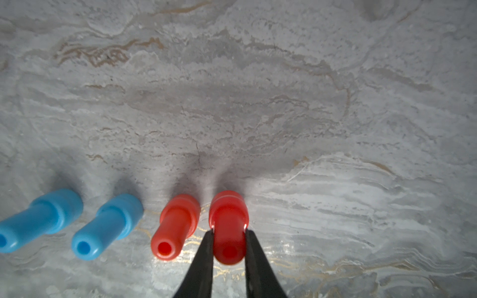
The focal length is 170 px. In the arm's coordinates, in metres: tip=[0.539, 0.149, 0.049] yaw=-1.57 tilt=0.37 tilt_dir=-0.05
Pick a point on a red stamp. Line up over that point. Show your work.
Red stamp: pixel (228, 214)
Going straight down, the gripper lands at: (232, 241)
Gap right in the image ≈ -0.002 m
Gap up in the image ≈ 0.013 m
Image right, in the arm's axes = (cos(yaw), sin(yaw)) = (cos(-1.57), sin(-1.57)) = (0.001, -1.000)
Image up, in the arm's axes = (-sin(yaw), cos(yaw)) = (1.000, 0.001)
Move = gap right × image right + gap up × image up = -0.002 × (0.001, -1.000) + 0.013 × (1.000, 0.001) = (0.013, 0.002) m
Goal = tip + move = (0.539, 0.149) + (0.013, 0.002) = (0.552, 0.151) m
Length of the move = √(0.013² + 0.002²) = 0.013 m
Lined up already (within 0.02 m)? 0.013 < 0.02, so yes
